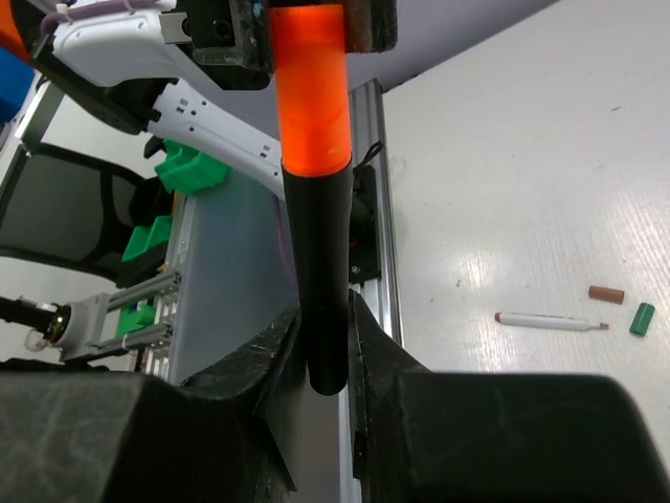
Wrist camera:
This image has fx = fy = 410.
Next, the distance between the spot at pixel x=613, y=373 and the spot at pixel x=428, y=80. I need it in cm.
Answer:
52.2 centimetres
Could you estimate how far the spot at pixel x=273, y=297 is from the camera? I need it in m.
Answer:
0.716 metres
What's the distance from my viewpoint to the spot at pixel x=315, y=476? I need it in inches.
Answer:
21.4 inches
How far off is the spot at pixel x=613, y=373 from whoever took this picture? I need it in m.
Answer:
0.399 metres
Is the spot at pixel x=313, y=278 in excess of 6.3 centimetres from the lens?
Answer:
Yes
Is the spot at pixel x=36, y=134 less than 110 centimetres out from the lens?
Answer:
Yes
